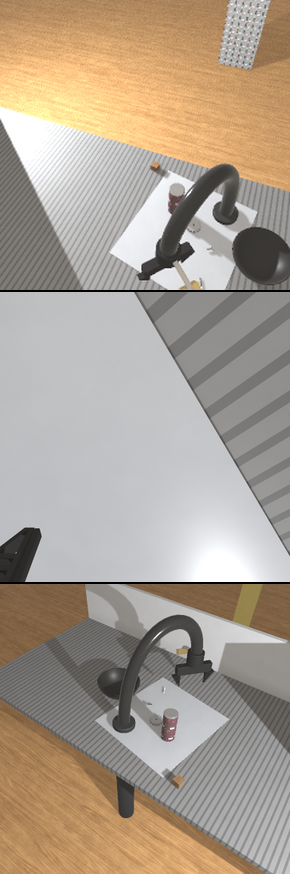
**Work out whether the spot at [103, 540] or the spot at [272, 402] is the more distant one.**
the spot at [103, 540]

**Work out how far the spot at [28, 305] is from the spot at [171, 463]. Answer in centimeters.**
11.5 centimeters

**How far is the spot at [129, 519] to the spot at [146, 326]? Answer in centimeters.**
13.2 centimeters

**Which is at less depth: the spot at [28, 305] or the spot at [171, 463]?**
the spot at [28, 305]

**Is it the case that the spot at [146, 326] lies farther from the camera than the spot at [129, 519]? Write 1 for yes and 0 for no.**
0

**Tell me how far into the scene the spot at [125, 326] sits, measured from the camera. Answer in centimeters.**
15.2 centimeters

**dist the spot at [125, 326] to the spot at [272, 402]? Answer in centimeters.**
8.8 centimeters

